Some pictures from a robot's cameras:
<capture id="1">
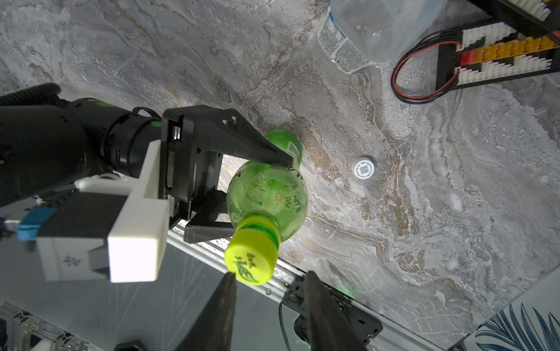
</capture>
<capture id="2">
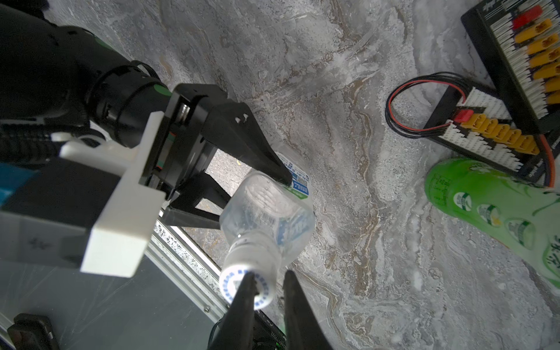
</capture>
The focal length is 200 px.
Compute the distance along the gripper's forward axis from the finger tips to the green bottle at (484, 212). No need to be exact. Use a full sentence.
In the pointing direction, the distance still to close between the jaws and the green bottle at (484, 212) is 86 mm.
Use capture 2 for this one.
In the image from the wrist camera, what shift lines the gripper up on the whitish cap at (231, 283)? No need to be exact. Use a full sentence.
Pointing the fingers straight at the whitish cap at (231, 283) calls for a shift of 21 mm to the left and 2 mm down.
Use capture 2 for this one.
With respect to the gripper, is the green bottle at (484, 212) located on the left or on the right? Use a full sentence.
Relative to the end effector, the green bottle at (484, 212) falls on the right.
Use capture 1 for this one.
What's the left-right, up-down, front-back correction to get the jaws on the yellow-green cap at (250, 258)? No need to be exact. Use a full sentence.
Relative to the gripper's fingertips, the yellow-green cap at (250, 258) is positioned 12 mm to the left, 2 mm up and 12 mm forward.
